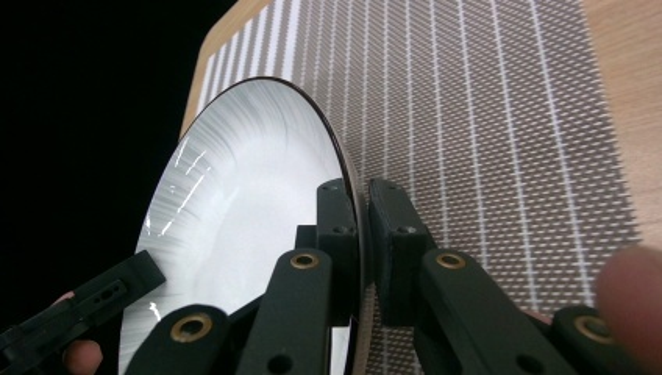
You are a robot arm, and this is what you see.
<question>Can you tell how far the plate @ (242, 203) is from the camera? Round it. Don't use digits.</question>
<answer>eight inches</answer>
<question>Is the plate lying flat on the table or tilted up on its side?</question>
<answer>Tilted up</answer>
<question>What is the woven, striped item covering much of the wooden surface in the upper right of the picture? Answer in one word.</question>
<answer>Placemat</answer>
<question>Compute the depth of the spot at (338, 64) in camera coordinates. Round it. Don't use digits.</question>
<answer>eight inches</answer>
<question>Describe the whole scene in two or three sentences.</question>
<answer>A black gripper holds a shiny white plate with a dark rim by its edge. Behind it, a grey-brown woven placemat with pale stripes lies on a light wooden table. The left side of the background is black, and fingertips show near the lower edges of the picture.</answer>
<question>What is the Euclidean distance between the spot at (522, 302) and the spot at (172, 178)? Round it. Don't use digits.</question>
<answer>eight inches</answer>
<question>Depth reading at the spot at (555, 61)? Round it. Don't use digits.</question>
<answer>four inches</answer>
